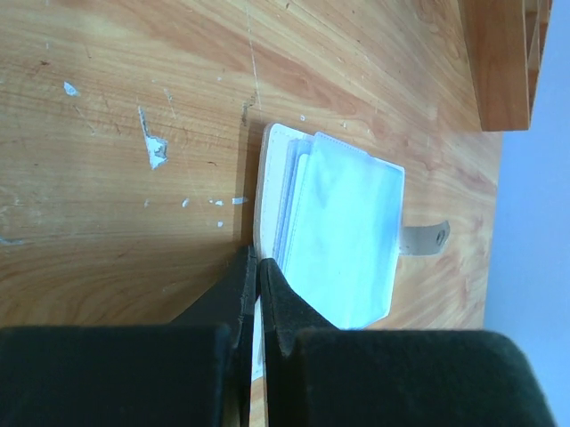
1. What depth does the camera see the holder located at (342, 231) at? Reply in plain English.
The depth of the holder located at (342, 231) is 20.4 centimetres.
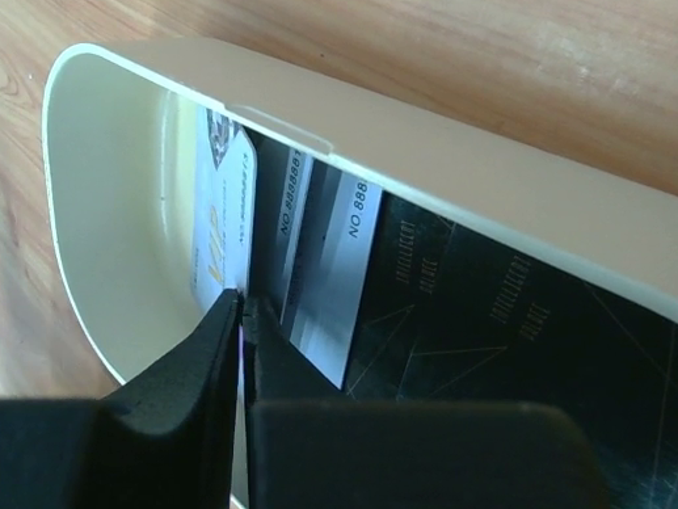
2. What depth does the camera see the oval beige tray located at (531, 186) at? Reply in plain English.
The depth of the oval beige tray located at (531, 186) is 8.9 centimetres.
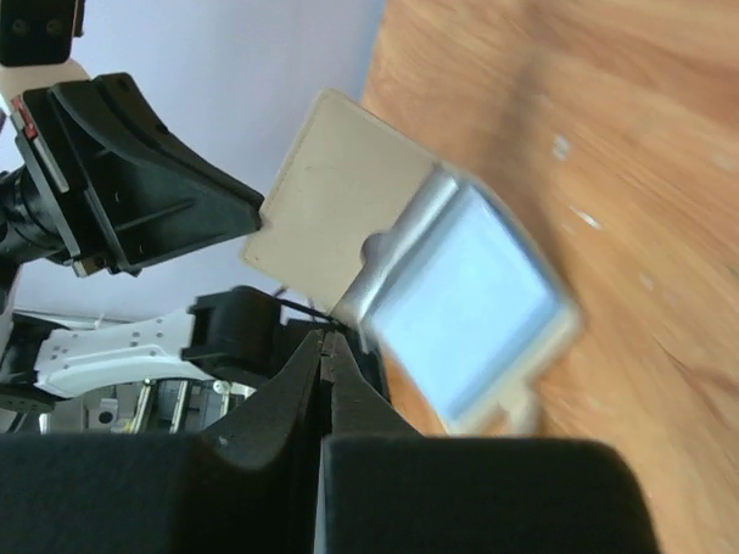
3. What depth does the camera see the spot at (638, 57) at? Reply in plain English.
The depth of the spot at (638, 57) is 18.3 centimetres.
